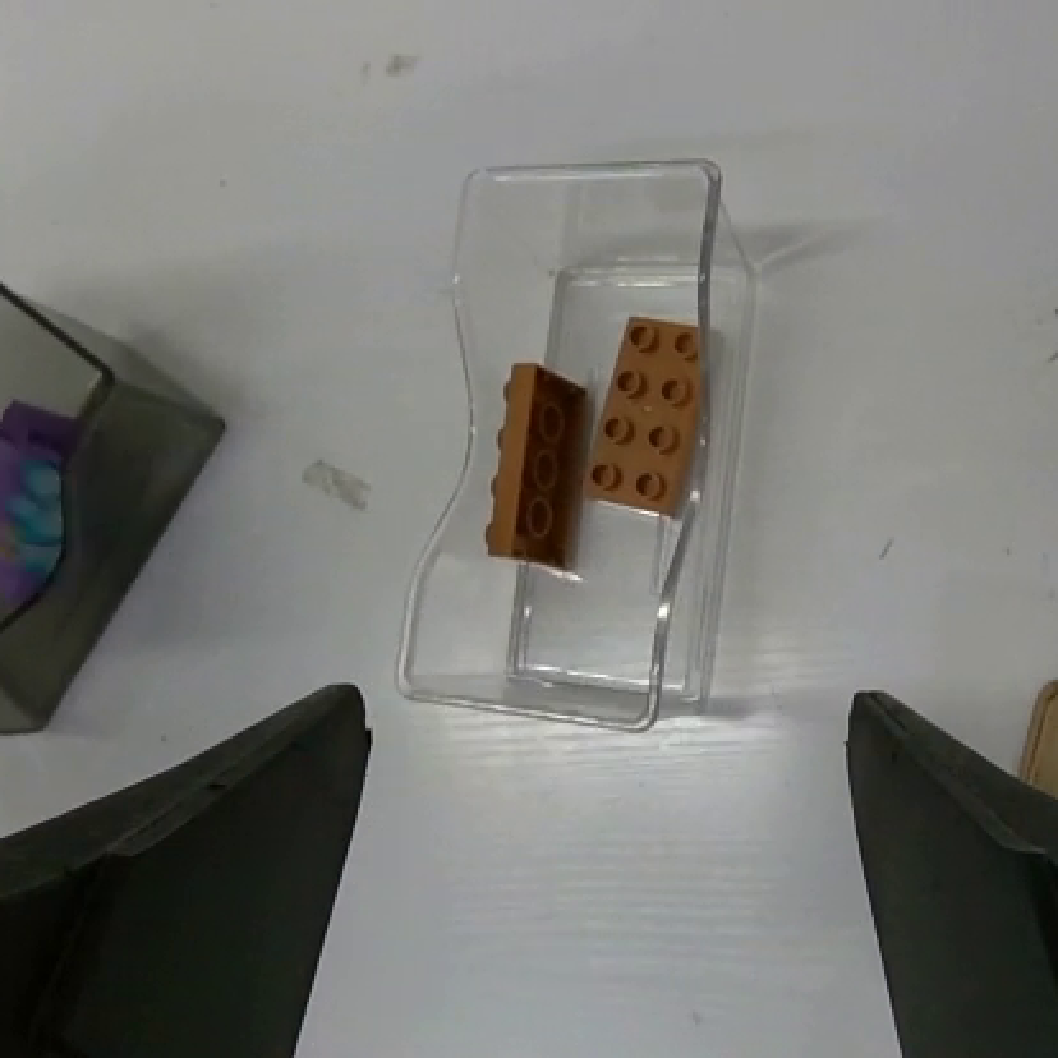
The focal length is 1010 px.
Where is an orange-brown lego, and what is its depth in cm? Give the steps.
Pixel: (655, 394)
Opposite edges: (632, 504), (670, 324)
Size in pixels = √((670 - 632)² + (504 - 324)²) = 184 px
Real size ≈ 6.1 cm
Depth = focal length × real size / size in pixels = 1010 × 6.1 / 184 = 33.5 cm
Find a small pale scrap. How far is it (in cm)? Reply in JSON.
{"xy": [330, 479], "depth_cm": 38.0}
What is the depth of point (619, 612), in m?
0.34
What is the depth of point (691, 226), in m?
0.34
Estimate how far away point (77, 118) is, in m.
0.44
